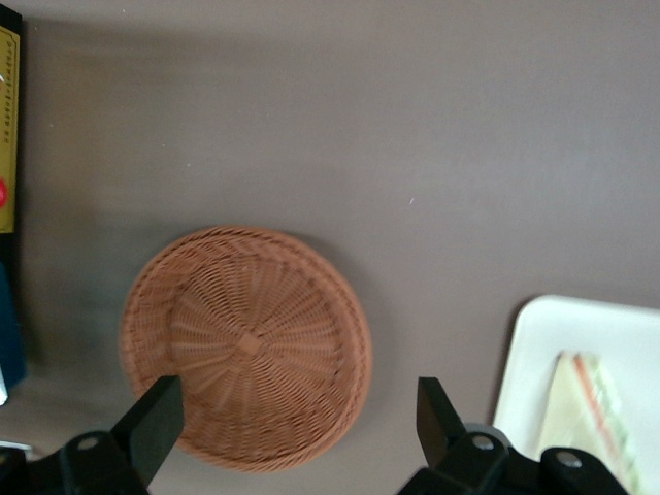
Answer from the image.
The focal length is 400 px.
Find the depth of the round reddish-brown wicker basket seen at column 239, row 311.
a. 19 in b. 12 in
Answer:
a. 19 in
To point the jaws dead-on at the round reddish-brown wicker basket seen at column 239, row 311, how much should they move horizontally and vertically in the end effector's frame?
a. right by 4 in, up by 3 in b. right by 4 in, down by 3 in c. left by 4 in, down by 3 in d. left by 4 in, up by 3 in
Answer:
c. left by 4 in, down by 3 in
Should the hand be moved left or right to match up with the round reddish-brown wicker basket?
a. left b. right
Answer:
a. left
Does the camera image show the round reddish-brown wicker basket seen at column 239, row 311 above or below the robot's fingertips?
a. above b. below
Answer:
a. above
